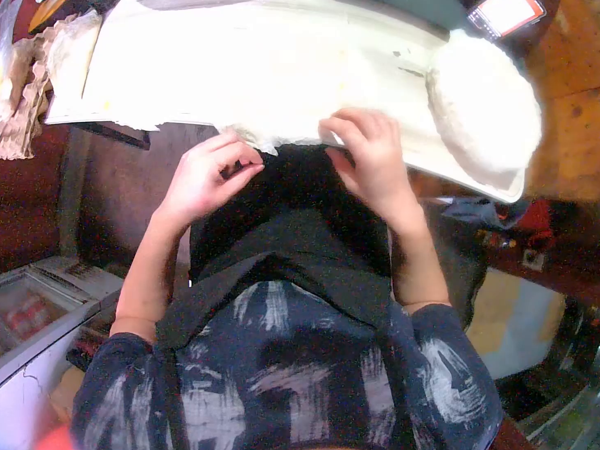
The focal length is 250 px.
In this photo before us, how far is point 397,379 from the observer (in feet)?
0.535

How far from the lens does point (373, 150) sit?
23.4 centimetres

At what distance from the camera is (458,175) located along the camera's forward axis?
0.300 metres

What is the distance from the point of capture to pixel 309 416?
139mm

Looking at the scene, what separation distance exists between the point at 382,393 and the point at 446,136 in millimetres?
318

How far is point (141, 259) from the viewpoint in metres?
0.261

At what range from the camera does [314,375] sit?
172 mm

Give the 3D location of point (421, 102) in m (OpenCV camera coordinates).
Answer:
(0.169, -0.173, 0.292)

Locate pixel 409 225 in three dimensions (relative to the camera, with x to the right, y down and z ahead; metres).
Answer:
(0.127, 0.000, 0.273)

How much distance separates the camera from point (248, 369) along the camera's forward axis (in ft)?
0.546

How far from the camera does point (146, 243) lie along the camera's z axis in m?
0.260

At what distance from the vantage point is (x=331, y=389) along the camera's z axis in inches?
6.39

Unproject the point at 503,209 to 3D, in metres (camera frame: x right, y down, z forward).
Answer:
(0.634, -0.052, 0.594)

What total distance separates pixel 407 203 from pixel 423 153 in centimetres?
8.8
